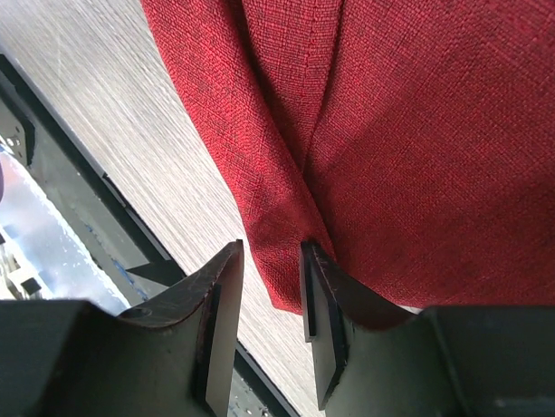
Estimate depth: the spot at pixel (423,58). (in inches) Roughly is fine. about 4 inches
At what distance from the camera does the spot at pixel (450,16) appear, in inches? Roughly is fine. about 4 inches
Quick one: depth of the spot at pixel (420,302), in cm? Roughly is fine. about 13 centimeters
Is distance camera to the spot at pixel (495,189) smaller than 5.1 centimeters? no
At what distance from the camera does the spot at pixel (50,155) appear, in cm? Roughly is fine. about 32 centimeters
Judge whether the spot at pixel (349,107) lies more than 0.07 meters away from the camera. yes
